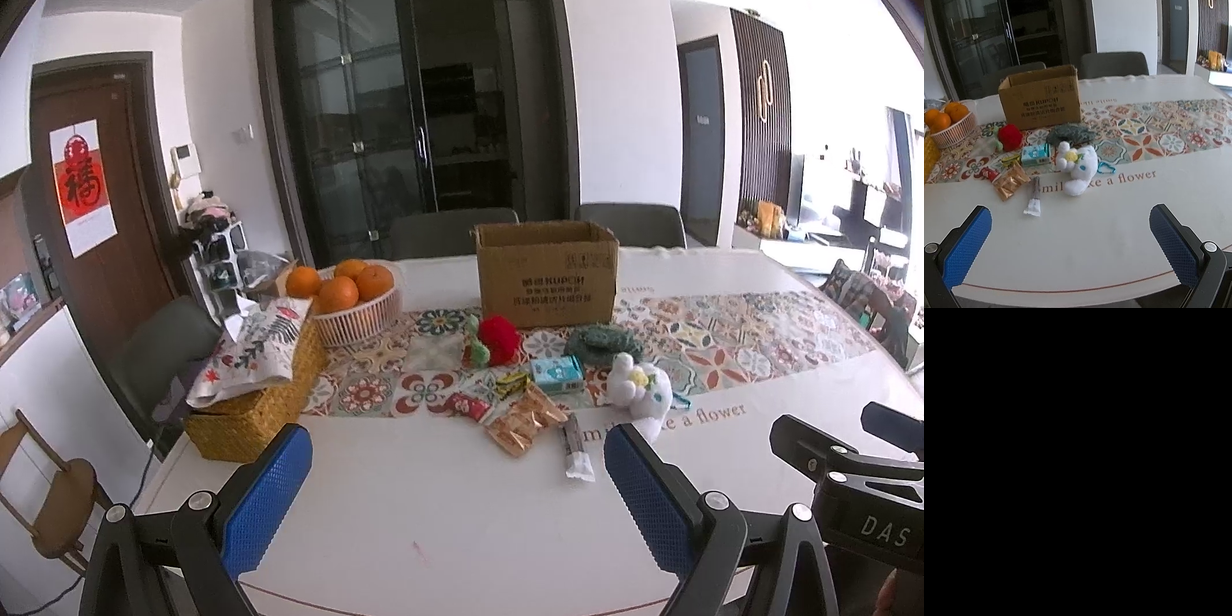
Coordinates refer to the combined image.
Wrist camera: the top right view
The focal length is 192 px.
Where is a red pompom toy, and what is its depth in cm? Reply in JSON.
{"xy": [1010, 137], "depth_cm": 50.9}
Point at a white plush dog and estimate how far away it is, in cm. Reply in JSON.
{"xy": [1078, 166], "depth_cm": 39.2}
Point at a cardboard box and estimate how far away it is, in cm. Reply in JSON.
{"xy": [1040, 102], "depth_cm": 54.7}
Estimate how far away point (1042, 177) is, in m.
0.45
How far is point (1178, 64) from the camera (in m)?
3.15
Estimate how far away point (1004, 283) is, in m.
0.26
